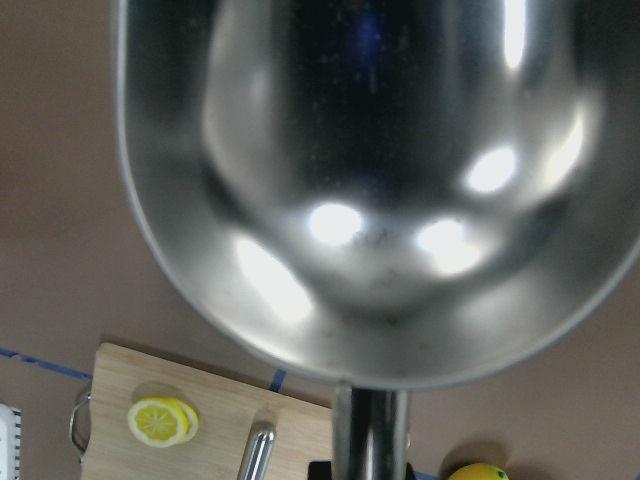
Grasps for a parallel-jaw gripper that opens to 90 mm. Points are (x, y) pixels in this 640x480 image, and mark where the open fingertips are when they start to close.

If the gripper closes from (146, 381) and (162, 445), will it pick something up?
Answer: Yes

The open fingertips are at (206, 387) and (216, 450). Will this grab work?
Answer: No

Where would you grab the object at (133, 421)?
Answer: [[125, 397], [206, 432]]

